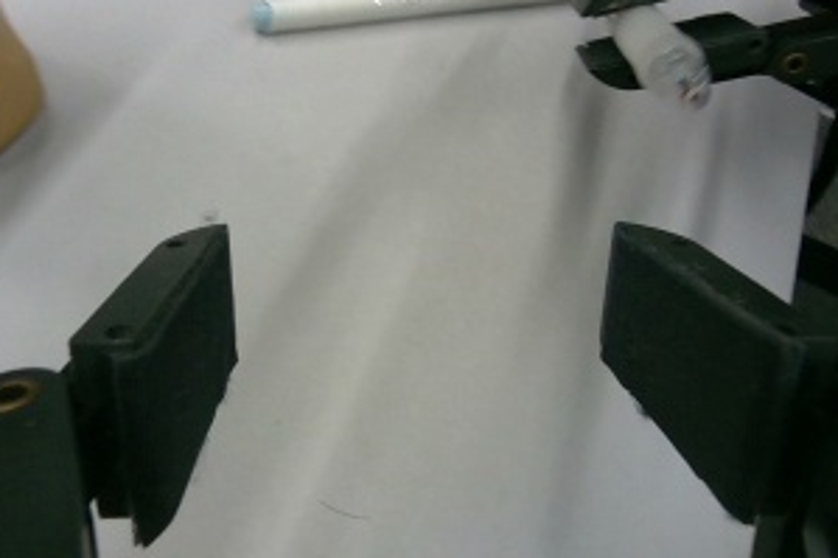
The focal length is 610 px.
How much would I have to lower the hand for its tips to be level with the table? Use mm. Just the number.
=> 91
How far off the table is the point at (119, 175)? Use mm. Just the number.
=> 0
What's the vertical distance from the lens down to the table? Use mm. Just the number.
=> 194
